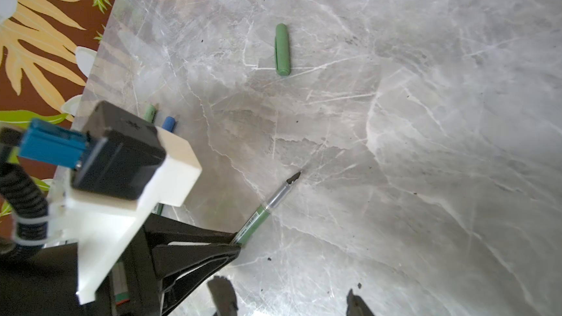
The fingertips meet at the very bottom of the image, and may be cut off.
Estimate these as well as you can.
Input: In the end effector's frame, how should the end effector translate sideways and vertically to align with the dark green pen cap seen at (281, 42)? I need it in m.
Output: 0.007 metres left, 0.109 metres up.
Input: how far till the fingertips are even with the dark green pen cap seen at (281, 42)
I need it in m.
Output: 0.219 metres.
